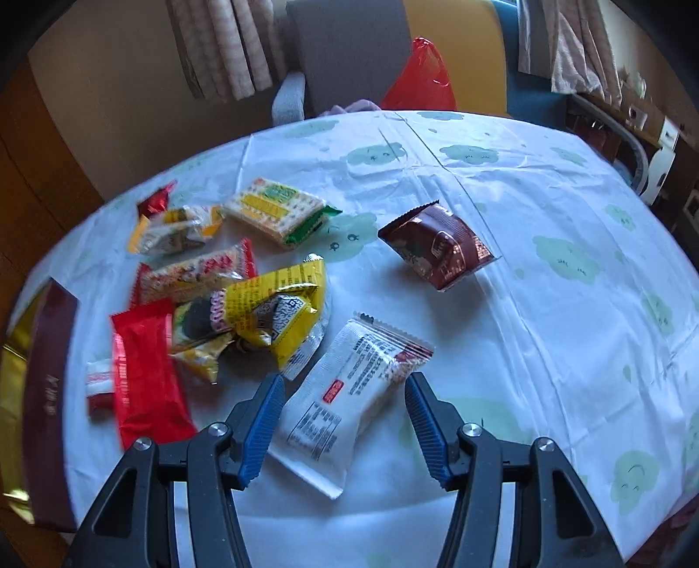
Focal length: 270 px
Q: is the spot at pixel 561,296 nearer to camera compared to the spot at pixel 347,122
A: yes
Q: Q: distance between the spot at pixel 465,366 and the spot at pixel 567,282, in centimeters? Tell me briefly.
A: About 11.1 cm, straight-line.
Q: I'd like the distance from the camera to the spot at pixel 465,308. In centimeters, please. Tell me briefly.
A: 14.7 cm from the camera.
